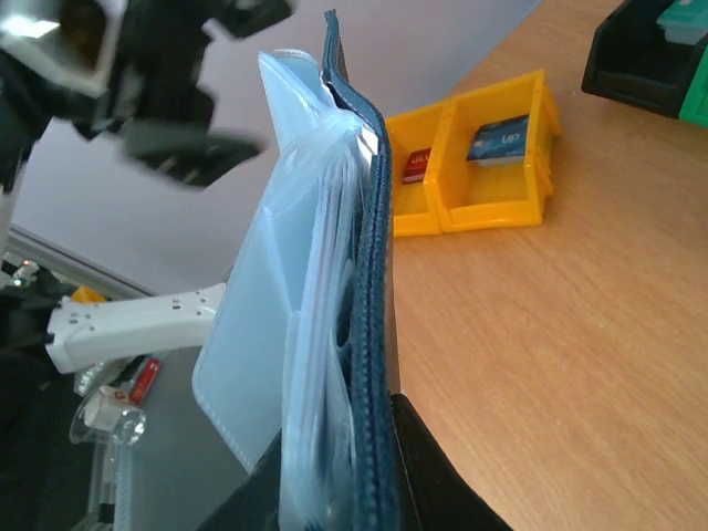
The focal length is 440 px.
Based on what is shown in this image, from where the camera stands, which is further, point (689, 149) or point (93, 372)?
point (93, 372)

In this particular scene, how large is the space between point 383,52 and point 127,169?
17.78 inches

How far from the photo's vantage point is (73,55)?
0.789 ft

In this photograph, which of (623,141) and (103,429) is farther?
(103,429)

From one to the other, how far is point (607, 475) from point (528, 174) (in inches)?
11.10

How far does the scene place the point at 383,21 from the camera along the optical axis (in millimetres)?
681

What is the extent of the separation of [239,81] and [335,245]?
65.8cm

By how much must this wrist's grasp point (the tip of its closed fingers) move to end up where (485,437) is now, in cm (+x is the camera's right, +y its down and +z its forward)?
(12.8, 13.4, 31.9)

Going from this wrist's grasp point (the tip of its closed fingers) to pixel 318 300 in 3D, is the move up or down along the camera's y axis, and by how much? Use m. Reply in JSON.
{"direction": "up", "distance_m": 0.027}

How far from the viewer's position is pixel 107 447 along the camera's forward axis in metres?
0.82

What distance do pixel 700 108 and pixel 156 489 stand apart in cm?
84.7

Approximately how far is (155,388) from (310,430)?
862mm

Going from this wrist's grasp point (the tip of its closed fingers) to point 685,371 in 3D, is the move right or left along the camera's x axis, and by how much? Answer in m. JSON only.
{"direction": "right", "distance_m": 0.266}

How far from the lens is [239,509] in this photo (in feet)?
0.17

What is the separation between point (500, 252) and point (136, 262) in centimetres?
62.4

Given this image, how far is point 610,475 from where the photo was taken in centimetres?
34.1

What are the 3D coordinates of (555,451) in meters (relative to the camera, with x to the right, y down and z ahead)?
(0.177, 0.163, 0.372)

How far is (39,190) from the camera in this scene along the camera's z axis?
2.143ft

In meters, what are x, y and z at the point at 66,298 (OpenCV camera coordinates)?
(-0.315, 0.040, 0.477)

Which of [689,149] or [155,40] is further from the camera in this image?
[689,149]

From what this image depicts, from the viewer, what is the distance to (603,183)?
465 mm

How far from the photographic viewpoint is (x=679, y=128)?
0.44 metres

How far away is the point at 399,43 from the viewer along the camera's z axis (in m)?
0.71

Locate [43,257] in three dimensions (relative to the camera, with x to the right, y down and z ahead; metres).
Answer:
(-0.497, -0.008, 0.696)

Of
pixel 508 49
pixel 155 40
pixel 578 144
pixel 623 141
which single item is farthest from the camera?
pixel 508 49

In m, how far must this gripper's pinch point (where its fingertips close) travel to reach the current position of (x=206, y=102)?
0.28

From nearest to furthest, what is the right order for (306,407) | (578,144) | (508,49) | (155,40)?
(306,407), (155,40), (578,144), (508,49)
